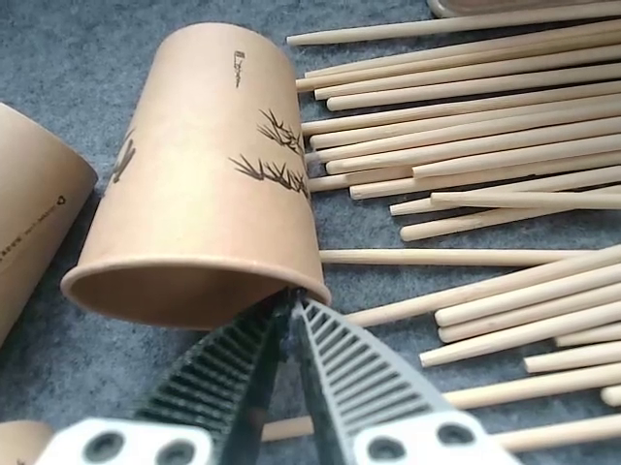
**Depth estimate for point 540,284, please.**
It's roughly 14.2cm from the lens.

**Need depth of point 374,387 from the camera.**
It's roughly 9.1cm from the lens.

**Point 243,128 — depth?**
Estimated at 12.4cm.

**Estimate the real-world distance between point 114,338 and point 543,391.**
Straight line: 15.1cm.

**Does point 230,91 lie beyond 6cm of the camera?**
Yes.

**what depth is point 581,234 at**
15.0cm.

